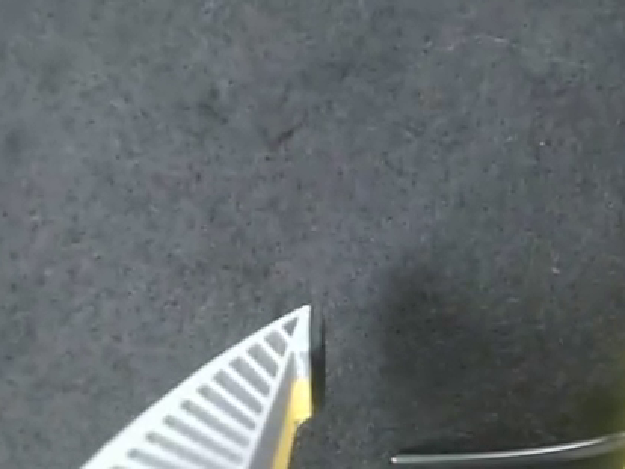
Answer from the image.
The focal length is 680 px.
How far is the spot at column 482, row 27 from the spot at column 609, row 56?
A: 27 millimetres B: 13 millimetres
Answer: A
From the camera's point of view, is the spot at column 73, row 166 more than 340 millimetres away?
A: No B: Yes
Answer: A
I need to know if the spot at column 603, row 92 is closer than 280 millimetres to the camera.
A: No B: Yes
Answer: B
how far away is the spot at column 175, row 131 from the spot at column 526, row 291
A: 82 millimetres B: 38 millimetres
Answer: A
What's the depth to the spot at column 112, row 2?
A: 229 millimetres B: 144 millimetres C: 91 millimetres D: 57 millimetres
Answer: B
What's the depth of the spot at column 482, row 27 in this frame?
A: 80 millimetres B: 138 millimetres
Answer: B
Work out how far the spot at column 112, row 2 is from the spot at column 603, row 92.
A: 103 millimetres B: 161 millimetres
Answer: A
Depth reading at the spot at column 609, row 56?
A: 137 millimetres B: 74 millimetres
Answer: A
